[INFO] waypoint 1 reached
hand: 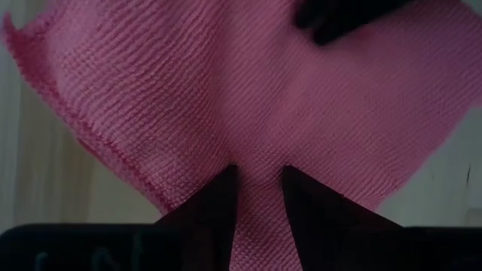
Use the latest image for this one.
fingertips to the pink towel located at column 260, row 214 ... 0.2 cm left, 1.3 cm down and 0.7 cm back
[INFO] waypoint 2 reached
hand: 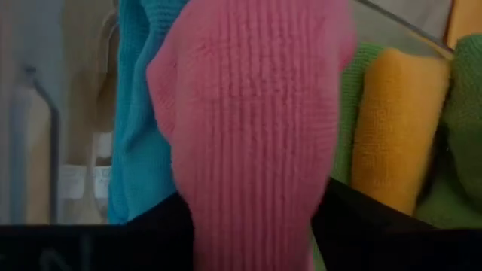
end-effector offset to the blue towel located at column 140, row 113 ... 5.5 cm left, 2.9 cm up and 0.7 cm forward
